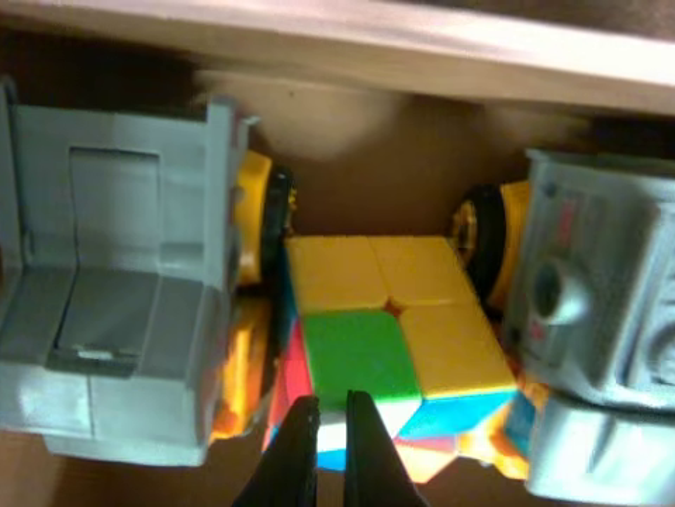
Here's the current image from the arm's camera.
How far away does the surface at x=466, y=383 sit from the point where this was shot? 0.107 metres
How far away does the surface at x=208, y=199 sit from the point where this was shot? 0.090 metres
How far away does the surface at x=287, y=400 sit from the point where this was shot? 0.117 metres
How far away does the surface at x=249, y=333 sit from the point where this was shot? 0.121 metres
